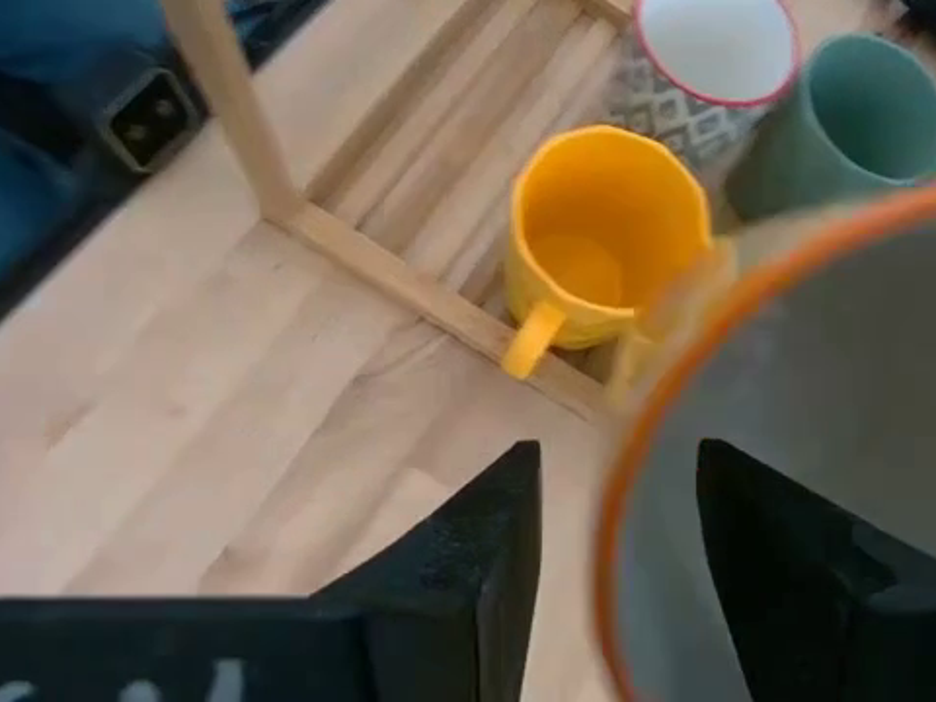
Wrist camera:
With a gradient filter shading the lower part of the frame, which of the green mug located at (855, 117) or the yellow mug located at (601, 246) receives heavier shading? the yellow mug
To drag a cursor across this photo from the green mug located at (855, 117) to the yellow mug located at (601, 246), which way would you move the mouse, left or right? left
